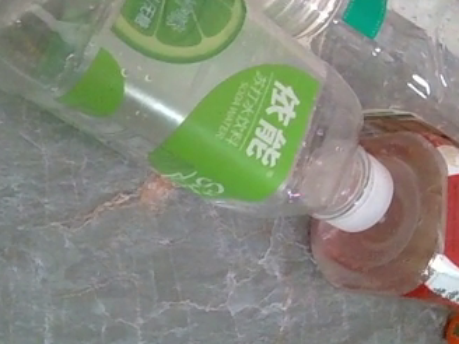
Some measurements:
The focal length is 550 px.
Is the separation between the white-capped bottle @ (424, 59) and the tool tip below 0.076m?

no

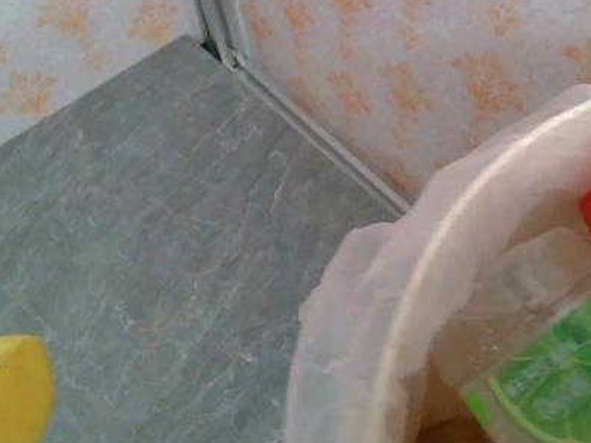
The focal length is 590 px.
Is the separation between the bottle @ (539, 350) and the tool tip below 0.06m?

no

